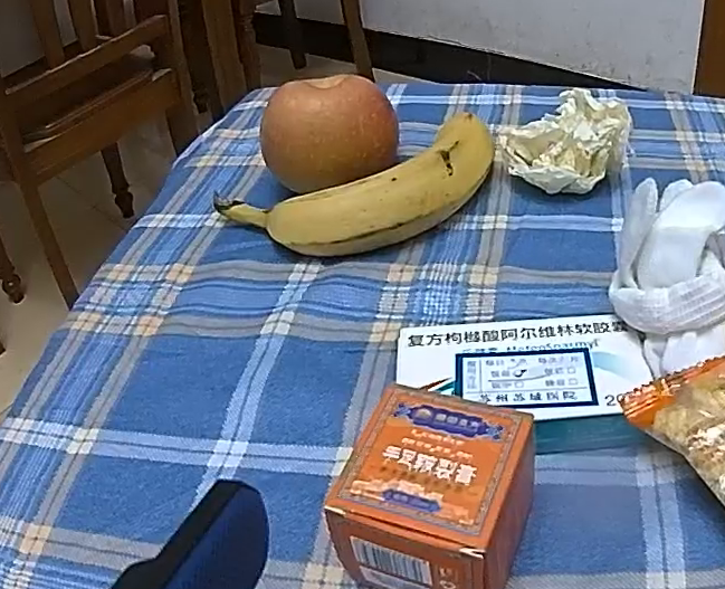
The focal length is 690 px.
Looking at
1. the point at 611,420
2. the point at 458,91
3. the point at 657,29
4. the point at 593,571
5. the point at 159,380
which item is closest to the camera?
the point at 593,571

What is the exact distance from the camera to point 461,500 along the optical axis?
0.537ft

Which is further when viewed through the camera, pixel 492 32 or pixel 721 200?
pixel 492 32

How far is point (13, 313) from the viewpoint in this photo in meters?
1.325

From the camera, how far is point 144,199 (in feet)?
5.226

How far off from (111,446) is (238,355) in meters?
0.066

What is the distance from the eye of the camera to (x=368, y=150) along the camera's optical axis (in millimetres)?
345

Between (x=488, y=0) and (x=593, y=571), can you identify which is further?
(x=488, y=0)

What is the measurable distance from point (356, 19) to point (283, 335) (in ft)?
5.689

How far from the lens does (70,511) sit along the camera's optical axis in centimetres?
23.1

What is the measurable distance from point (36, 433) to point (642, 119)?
0.391 m

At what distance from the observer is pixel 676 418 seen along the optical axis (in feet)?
0.638

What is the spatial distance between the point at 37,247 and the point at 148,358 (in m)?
1.407

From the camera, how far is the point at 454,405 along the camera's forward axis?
189mm

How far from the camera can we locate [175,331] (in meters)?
0.302

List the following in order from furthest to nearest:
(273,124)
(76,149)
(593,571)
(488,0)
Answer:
(488,0) → (76,149) → (273,124) → (593,571)

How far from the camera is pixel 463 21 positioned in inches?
68.82

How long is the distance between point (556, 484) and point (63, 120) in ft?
3.235

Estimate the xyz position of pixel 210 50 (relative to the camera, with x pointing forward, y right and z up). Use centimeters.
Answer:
(135.2, -33.9, 49.3)

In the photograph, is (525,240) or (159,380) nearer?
(159,380)

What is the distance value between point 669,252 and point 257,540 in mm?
173

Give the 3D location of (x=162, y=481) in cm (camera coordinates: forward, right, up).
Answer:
(23.8, -7.6, -6.6)

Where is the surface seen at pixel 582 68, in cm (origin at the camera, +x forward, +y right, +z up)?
(156.4, 52.1, 56.2)
